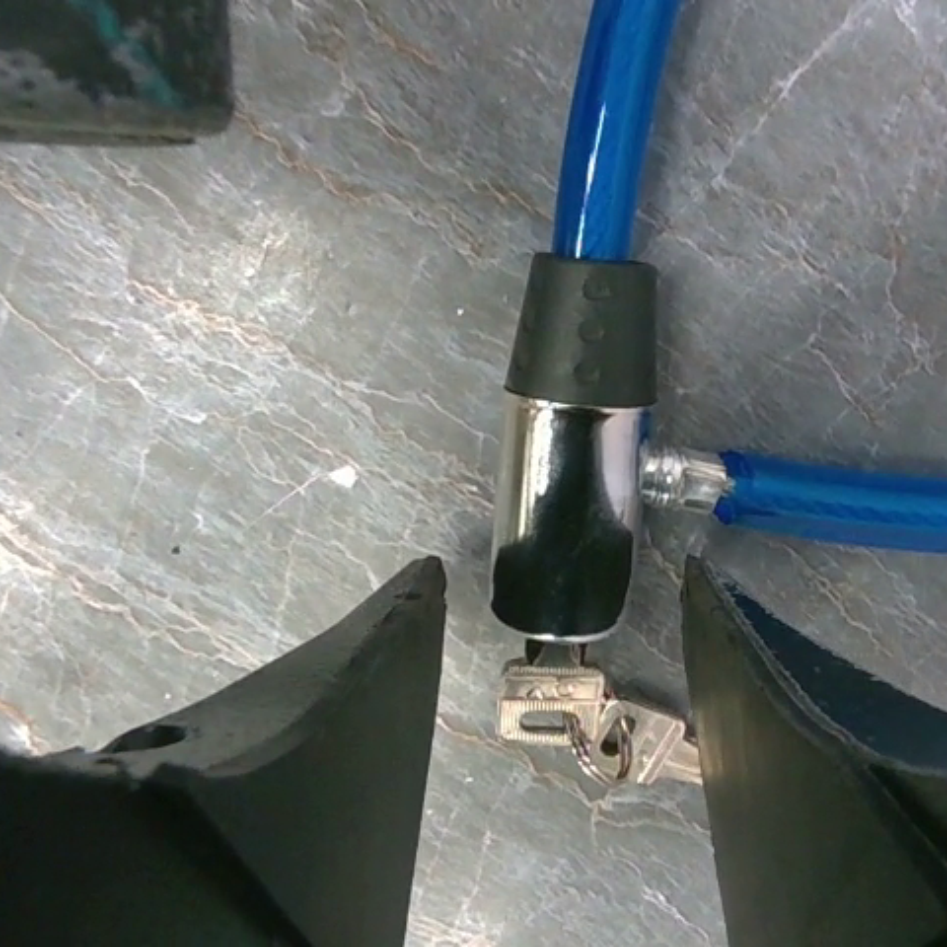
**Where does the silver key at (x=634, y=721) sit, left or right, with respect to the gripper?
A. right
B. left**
A

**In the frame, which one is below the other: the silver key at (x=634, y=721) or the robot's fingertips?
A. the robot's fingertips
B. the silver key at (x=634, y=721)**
B

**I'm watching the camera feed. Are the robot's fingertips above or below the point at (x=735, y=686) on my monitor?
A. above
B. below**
A

